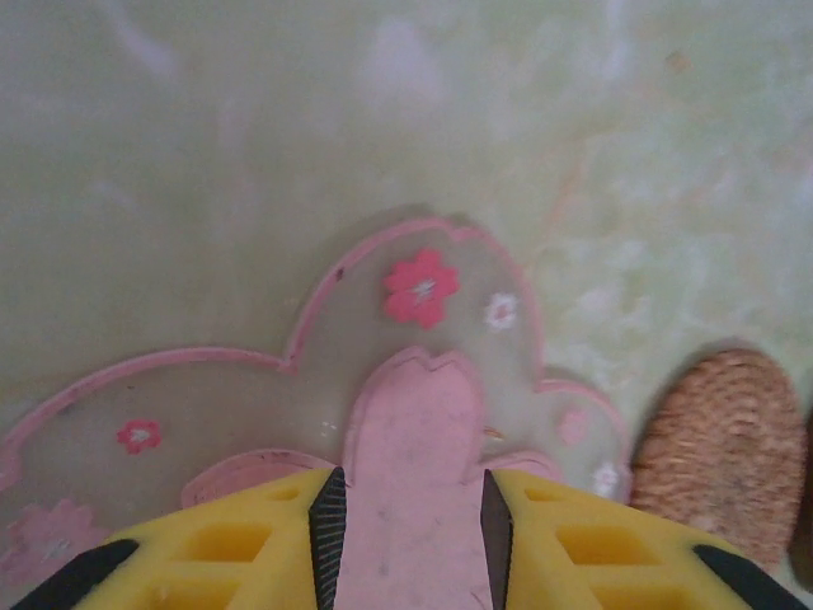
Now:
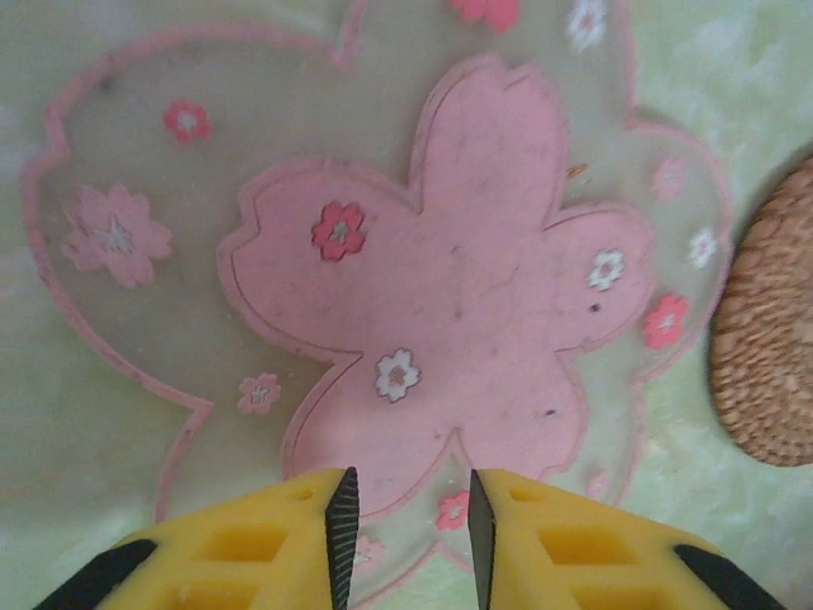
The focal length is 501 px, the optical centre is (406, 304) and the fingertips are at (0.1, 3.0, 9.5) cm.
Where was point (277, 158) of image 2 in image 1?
[222, 458]
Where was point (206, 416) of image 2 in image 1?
out of view
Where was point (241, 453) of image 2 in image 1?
out of view
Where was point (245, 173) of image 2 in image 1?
[190, 474]
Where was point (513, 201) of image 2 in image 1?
[436, 464]
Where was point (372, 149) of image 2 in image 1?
[310, 438]
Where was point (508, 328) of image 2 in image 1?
[430, 576]
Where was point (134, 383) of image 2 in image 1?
out of view
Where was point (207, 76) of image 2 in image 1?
[161, 397]
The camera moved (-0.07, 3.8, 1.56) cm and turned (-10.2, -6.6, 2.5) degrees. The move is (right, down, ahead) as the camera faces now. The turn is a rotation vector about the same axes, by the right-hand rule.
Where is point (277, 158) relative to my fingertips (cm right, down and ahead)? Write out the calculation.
Same point in image 1: (222, 458)
Lens distortion: small
Without the rotation = (222, 458) rotated by (10.2, 6.6, -2.5) degrees = (295, 367)
Parallax in y = 367 - 158 = 209 px
Pixels from centre = 367 - 304 = 63 px
Depth = (focal length * move down - pixels from centre * move ahead) / parallax = (501 * 3.8 - 63 * 1.56) / 209 = (1903.8 - 98.28) / 209 = 1805.52 / 209 = 8.6 cm
Right of the camera = (x - centre x) * depth / focal length = (277 - 406) * 8.6 / 501 = -2.2 cm
Down from the camera = (y - centre y) * depth / focal length = (158 - 304) * 8.6 / 501 = -2.5 cm
Offset = (right, down, depth) - fingertips = (-2.2, -2.5, 8.6) - (0.1, 3.0, 9.5) = (-2.3, -5.5, -0.9) cm
If I closed now, would that point be between the fingertips? no
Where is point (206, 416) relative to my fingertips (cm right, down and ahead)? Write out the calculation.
Same point in image 1: out of view, so can't triangulate
Estimated depth: about 9.2 cm
Right of the camera = (x - centre x) * depth / focal length = (206 - 406) * 9.2 / 501 = -3.7 cm
Down from the camera = (y - centre y) * depth / focal length = (416 - 304) * 9.2 / 501 = 2.1 cm
Offset = (right, down, depth) - fingertips = (-3.7, 2.1, 9.2) - (0.1, 3.0, 9.5) = (-3.8, -0.9, -0.3) cm
If I closed now, would that point be between the fingertips? maybe
